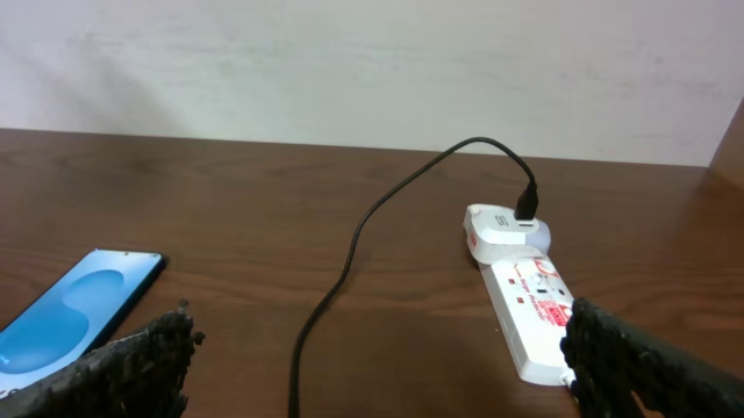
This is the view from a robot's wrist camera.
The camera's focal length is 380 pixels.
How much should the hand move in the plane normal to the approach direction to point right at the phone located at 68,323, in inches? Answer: left 8.9 / down 4.9
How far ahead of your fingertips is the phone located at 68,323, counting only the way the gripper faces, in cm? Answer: 14.5
